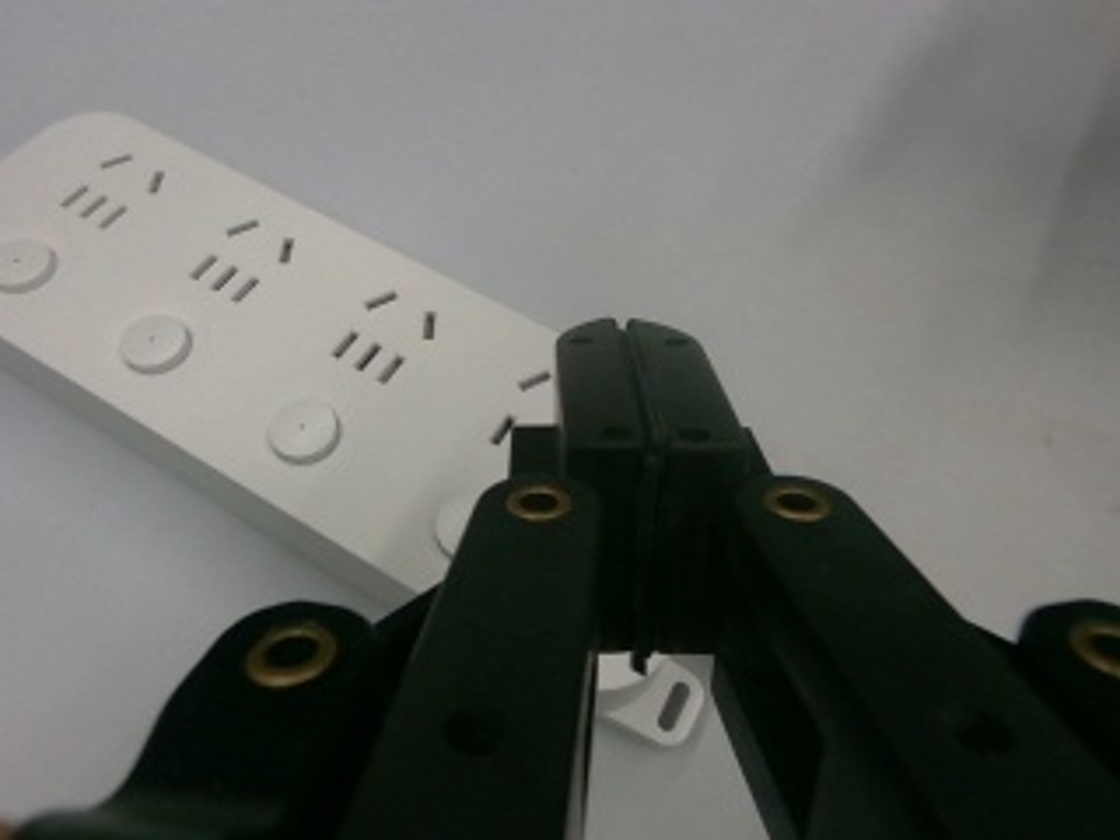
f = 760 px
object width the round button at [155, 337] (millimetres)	15
